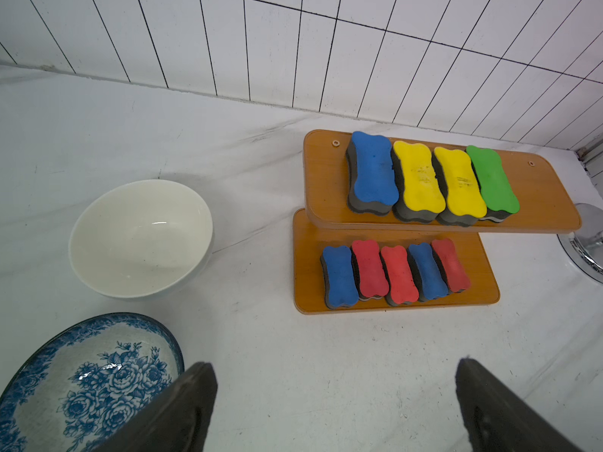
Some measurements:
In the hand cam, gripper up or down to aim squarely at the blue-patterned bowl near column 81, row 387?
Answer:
down
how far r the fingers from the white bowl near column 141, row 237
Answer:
approximately 29.3cm
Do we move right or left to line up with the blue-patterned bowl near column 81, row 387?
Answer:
left
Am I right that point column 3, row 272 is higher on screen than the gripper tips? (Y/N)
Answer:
Y
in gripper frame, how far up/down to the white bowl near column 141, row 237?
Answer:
down: 5.4cm
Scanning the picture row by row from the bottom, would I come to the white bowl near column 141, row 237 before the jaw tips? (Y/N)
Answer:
N
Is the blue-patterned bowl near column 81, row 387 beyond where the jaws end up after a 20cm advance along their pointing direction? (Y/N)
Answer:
N
